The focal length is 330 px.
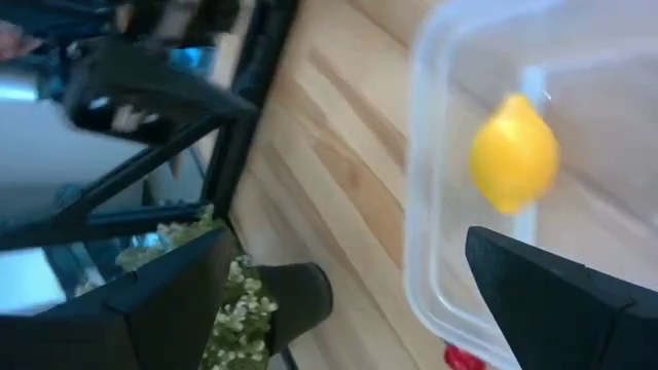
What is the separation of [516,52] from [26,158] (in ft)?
10.804

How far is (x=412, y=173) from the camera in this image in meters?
0.194

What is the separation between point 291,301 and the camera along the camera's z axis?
1.005 feet

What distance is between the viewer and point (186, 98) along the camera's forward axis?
0.157 m

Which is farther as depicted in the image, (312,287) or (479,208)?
(312,287)

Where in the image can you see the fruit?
(515,154)

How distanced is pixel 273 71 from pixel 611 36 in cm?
31.9

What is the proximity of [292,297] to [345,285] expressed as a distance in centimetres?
5.6

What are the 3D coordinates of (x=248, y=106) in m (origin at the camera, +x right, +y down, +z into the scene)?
(-0.036, -0.035, 0.151)

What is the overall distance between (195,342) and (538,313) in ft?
0.271

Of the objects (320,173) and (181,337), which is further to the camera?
(320,173)

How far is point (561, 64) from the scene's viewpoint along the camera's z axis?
18.0 centimetres

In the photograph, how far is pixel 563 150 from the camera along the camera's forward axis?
0.182 meters

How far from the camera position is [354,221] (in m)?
0.316

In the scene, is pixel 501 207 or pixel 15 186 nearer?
pixel 501 207

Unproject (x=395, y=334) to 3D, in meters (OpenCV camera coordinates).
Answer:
(0.057, 0.128, 0.286)

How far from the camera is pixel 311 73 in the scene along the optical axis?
0.350 metres

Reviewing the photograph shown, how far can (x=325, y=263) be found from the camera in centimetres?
35.5
